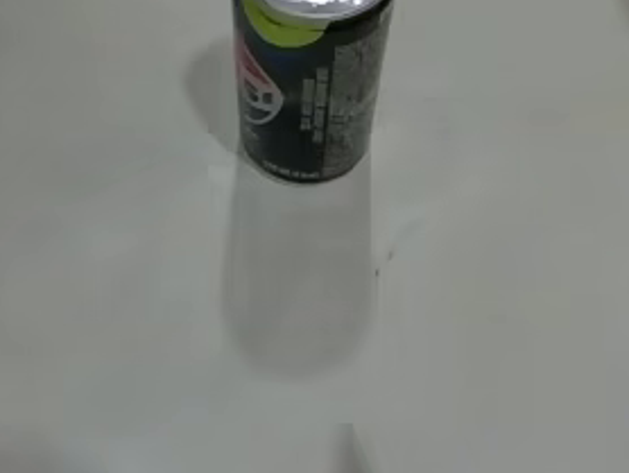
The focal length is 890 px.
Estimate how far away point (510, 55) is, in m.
0.38
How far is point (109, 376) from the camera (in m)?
0.29
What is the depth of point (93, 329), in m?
0.30
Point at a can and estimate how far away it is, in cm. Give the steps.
Position in the image: (311, 39)
Edge pixels: (236, 38), (388, 38)
Size in pixels = 388 - 236 = 152 px
Actual size ~ 4.8 cm
Distance from the camera = focal length * actual size / size in pixels = 890 * 4.8 / 152 = 28.1 cm
